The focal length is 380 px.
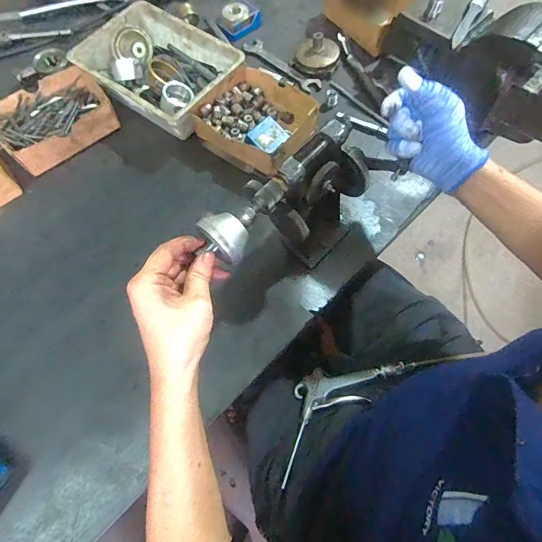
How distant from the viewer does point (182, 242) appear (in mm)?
334

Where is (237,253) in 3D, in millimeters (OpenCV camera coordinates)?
(-30, -16, 342)

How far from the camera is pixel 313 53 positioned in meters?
0.65

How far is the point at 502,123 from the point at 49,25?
2.778ft

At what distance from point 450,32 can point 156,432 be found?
638 millimetres

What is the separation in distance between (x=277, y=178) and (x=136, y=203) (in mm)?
299

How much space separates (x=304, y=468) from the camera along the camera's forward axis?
51.2 centimetres

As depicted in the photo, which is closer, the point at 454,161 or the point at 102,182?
the point at 454,161

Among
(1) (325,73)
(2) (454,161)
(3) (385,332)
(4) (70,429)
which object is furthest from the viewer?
(1) (325,73)

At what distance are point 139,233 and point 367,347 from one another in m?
0.39

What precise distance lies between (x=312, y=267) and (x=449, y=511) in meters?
0.34

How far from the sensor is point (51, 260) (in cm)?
55.2

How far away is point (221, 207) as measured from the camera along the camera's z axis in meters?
0.57

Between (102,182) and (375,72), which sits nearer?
(102,182)

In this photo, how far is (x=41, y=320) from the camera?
503mm

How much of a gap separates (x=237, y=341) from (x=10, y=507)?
0.30 meters

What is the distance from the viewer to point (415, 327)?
0.58 metres

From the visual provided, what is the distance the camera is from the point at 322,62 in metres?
0.65

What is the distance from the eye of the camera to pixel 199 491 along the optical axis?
29.7 centimetres

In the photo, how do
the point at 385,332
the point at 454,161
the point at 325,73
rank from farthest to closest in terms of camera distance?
1. the point at 325,73
2. the point at 385,332
3. the point at 454,161

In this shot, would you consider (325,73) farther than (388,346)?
Yes

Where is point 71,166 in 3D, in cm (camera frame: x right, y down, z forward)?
(-31.9, -16.8, 61.1)

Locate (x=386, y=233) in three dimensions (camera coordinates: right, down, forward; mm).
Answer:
(165, -54, 543)
